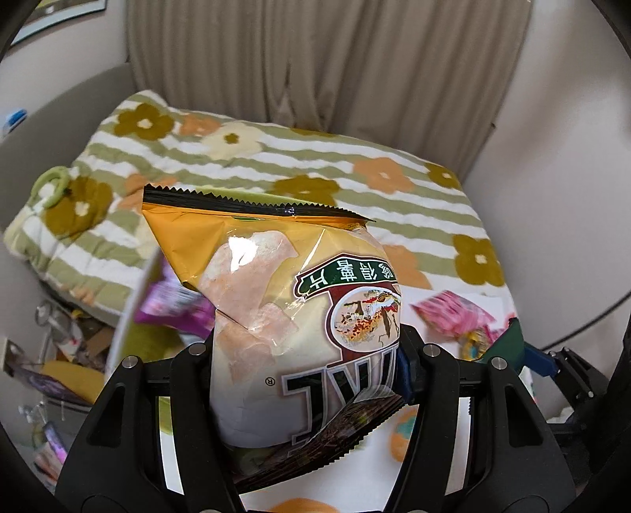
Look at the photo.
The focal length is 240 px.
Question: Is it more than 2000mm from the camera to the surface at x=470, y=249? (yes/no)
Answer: no

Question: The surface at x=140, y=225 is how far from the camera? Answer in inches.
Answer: approximately 24.2in

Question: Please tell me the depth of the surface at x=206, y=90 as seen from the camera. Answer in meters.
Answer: approximately 1.109m

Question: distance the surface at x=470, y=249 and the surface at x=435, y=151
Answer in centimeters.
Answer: approximately 78.3cm

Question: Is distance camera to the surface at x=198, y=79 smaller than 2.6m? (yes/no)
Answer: yes

